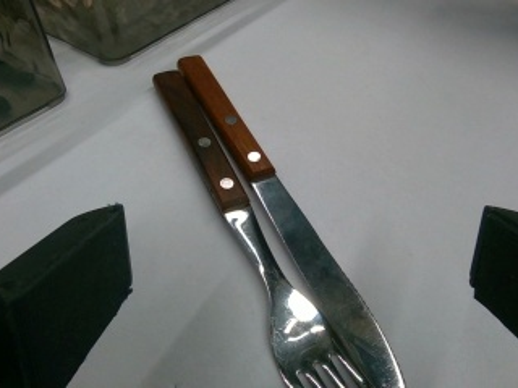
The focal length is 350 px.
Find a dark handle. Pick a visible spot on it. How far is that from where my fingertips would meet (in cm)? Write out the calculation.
Where the fingertips would meet: at (300, 213), depth: about 11.2 cm
Dark handle: at (224, 186), depth: about 14.7 cm
Ahead = object depth - fingertip depth = 14.7 - 11.2 = 3.5 cm
Right of the fingertips: about -2.9 cm
Down from the fingertips: about -0.9 cm
Straight-line distance = sqrt(ahead^2 + right^2 + down^2) = sqrt(3.5^2 + (-2.9)^2 + (-0.9)^2) = 4.6 cm
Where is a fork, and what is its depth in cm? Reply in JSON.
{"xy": [313, 366], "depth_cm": 11.3}
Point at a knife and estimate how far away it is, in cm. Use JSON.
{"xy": [340, 304], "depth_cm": 12.5}
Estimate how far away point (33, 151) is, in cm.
16.1
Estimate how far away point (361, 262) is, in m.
0.142
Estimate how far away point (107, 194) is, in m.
0.150
